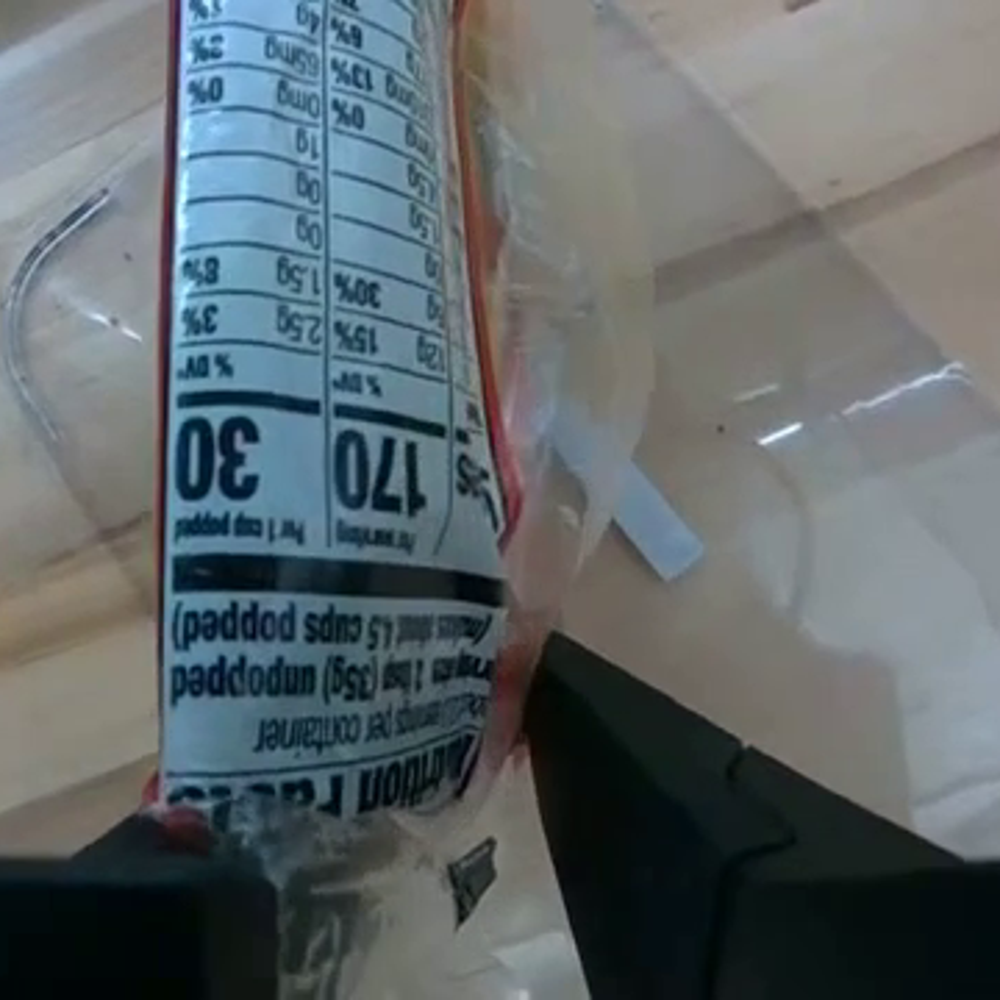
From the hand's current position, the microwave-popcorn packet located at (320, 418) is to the left.
